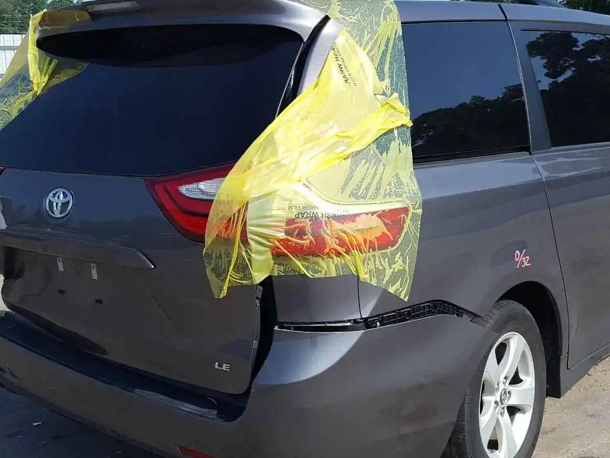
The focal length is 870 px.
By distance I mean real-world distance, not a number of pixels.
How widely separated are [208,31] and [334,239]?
89 cm

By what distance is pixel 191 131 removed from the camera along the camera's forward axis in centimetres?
291

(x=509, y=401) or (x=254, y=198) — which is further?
(x=509, y=401)

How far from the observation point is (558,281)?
361cm

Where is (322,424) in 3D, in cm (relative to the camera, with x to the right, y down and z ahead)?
(5, 62, 273)

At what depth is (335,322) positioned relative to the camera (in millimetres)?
2721

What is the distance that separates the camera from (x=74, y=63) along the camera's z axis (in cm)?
347

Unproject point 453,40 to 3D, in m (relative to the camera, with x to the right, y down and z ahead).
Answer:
(0.58, -0.73, 3.37)

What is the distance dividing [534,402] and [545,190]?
88 centimetres

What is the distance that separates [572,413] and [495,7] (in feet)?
6.82

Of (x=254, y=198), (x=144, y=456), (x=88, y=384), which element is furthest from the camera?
(x=144, y=456)

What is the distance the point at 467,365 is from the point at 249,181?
3.51 feet

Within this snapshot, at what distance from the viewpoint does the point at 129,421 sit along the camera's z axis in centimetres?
307

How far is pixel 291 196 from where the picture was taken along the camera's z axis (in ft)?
8.61

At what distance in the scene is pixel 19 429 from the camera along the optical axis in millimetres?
4291

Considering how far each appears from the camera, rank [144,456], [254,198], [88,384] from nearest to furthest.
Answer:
[254,198], [88,384], [144,456]

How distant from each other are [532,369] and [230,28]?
1.84m

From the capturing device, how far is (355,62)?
2877 millimetres

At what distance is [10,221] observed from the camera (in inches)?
132

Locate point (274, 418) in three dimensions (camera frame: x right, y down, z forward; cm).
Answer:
(-10, 60, 272)

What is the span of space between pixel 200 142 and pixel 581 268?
1.88m

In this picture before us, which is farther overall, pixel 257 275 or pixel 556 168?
pixel 556 168
